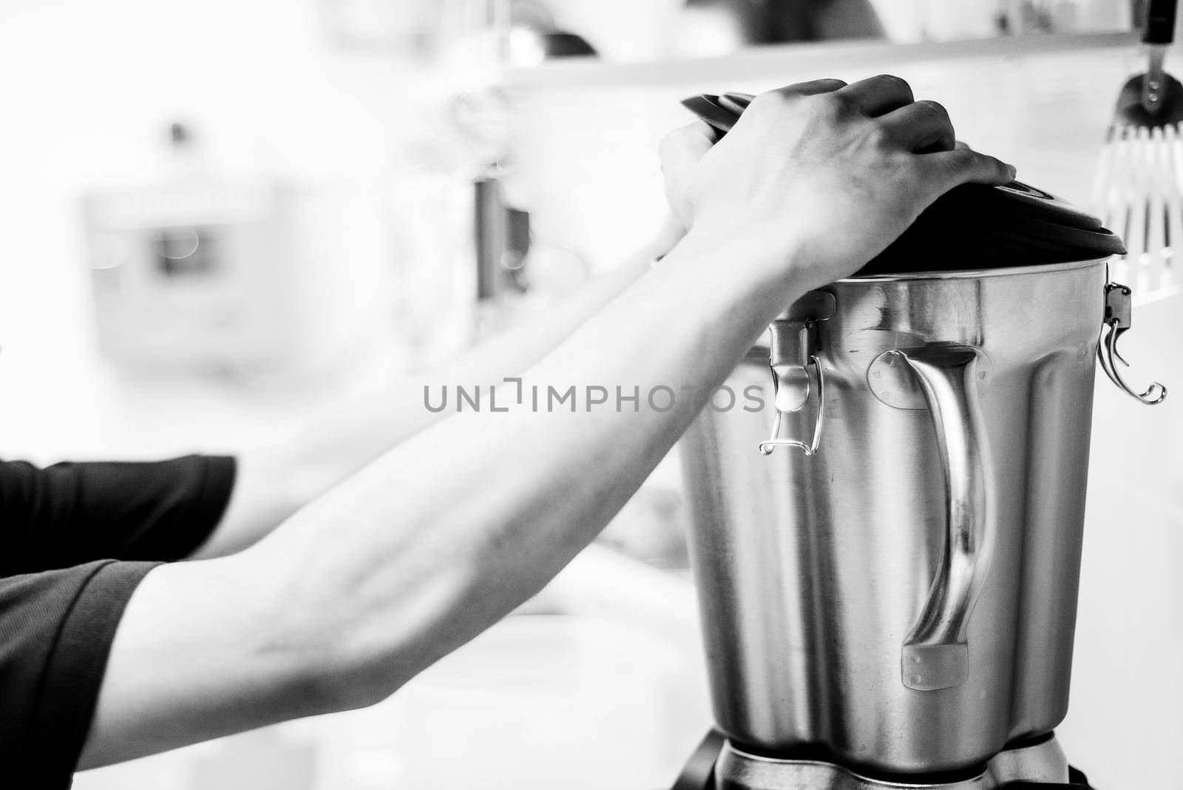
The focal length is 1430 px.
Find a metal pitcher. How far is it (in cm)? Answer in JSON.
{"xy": [902, 515], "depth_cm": 68.1}
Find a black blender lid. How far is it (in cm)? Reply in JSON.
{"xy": [974, 221], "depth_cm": 66.2}
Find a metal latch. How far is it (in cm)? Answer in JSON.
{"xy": [798, 367], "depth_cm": 65.4}
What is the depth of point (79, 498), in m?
0.951
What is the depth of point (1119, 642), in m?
0.886
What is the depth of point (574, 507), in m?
0.580
